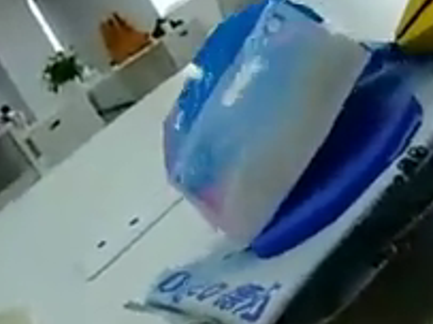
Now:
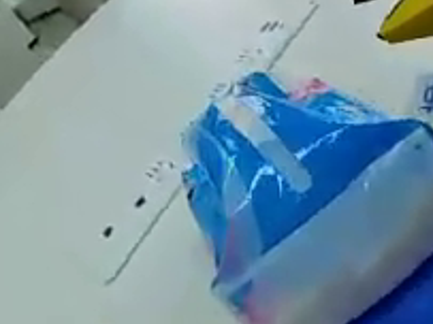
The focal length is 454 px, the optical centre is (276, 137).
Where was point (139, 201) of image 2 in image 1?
[134, 220]
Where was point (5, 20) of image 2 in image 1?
[76, 102]
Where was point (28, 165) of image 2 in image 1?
[61, 205]
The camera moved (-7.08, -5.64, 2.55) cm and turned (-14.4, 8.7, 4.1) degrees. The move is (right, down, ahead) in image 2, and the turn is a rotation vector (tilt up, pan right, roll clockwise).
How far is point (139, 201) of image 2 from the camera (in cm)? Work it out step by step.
In image 1: (134, 220)
Lens distortion: too large to triangulate
Depth by eye ≈ 33.1 cm
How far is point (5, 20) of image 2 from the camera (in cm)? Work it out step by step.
In image 1: (76, 102)
Lens distortion: too large to triangulate
Depth by eye ≈ 275.6 cm
